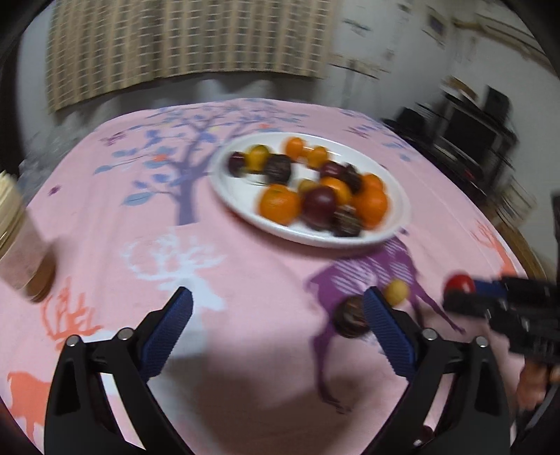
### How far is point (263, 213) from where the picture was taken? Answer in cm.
20.4

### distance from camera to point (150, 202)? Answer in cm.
23.1

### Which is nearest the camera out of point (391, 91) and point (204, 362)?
point (204, 362)

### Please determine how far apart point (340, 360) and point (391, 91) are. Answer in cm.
150.0

